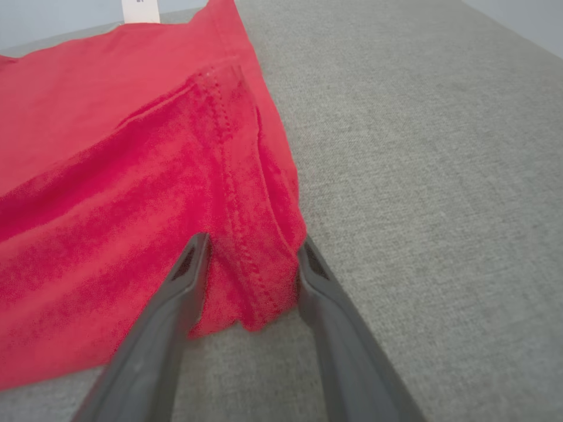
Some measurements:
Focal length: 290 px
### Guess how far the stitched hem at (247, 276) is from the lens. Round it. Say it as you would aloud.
nine centimetres

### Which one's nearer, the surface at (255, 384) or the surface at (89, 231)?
the surface at (255, 384)

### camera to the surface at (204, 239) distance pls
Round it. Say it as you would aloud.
nine centimetres

